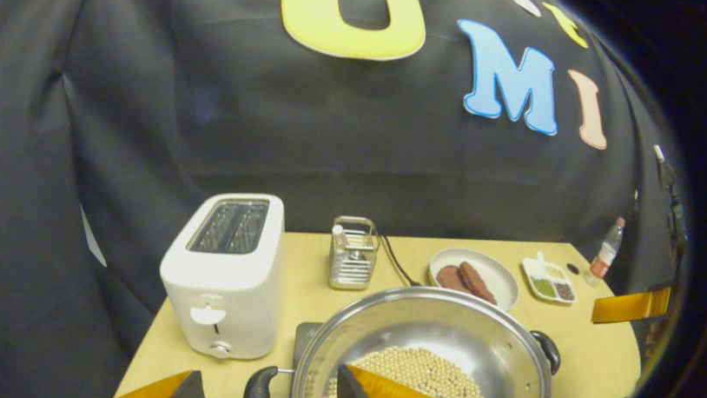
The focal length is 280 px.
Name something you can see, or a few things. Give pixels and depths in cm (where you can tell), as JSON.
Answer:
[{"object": "steel pot", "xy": [456, 339], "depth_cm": 29.7}, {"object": "white toaster", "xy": [226, 278], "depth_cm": 22.8}, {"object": "wire basket", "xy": [353, 255]}]

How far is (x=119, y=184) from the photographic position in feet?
1.53

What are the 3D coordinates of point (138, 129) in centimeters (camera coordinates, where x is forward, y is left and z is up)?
(45.3, 44.0, 19.7)

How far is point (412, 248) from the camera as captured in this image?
631 mm

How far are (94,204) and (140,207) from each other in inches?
5.64

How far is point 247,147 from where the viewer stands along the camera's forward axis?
544mm

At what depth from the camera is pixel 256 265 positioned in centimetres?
25.3

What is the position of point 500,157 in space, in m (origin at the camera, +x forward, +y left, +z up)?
(0.685, -0.414, 0.140)

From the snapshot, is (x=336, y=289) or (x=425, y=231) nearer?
(x=336, y=289)

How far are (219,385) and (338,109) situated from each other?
1.923 ft

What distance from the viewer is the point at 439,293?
0.30m

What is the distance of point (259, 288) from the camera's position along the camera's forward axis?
24.0 cm

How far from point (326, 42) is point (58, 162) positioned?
600 mm

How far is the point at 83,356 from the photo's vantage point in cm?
27.4

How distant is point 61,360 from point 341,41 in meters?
0.94

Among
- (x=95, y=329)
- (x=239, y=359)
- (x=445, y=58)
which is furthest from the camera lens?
(x=445, y=58)

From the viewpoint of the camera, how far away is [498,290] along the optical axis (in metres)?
0.51

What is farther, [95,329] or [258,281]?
[95,329]
